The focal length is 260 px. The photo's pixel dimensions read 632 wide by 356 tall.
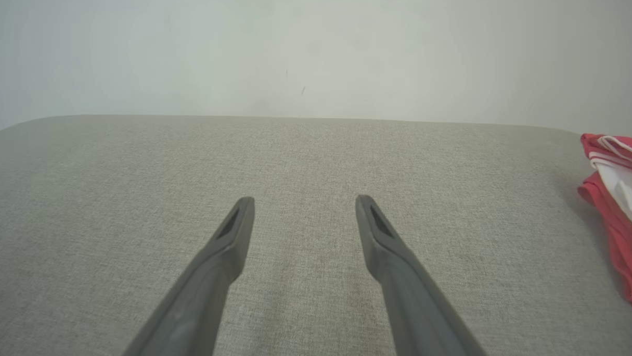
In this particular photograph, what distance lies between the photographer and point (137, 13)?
544 millimetres

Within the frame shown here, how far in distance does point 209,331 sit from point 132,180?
253 millimetres

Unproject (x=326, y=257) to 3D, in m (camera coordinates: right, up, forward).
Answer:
(0.008, -0.057, 0.178)

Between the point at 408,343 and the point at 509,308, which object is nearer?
the point at 408,343

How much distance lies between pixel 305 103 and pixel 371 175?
0.38 m

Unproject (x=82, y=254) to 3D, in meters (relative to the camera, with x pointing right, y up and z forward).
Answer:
(-0.178, -0.058, 0.184)

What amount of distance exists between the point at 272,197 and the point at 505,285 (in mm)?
185

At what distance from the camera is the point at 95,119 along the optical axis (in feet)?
1.40

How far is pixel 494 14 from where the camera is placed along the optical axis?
464 millimetres

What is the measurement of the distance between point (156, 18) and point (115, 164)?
1.398 ft

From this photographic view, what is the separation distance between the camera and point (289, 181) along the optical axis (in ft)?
0.81

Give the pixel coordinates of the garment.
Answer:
[618, 209]

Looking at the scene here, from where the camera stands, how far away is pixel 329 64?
1.781ft

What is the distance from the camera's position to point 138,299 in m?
0.16

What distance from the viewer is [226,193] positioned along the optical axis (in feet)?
0.77

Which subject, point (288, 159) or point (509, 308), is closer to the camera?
point (509, 308)

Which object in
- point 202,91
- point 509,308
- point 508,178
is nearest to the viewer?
point 509,308

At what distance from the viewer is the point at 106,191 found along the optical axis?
24.3cm
